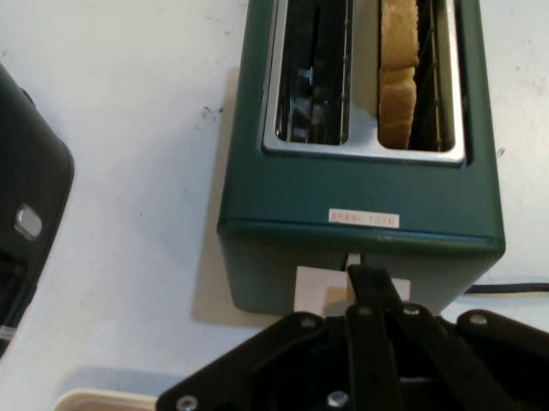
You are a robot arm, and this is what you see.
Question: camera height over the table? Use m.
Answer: ~0.359 m.

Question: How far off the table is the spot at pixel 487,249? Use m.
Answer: ~0.151 m.

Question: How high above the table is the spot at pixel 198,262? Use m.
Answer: ~0.000 m.

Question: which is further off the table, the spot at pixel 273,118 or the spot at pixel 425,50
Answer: The spot at pixel 273,118.

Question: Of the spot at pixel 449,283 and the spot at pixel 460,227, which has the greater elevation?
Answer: The spot at pixel 460,227.

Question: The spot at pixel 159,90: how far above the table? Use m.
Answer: ~0.000 m.

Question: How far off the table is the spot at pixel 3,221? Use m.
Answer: ~0.069 m.

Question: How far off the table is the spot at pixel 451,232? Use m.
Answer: ~0.154 m.

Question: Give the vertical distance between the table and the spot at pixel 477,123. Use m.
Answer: ~0.153 m.

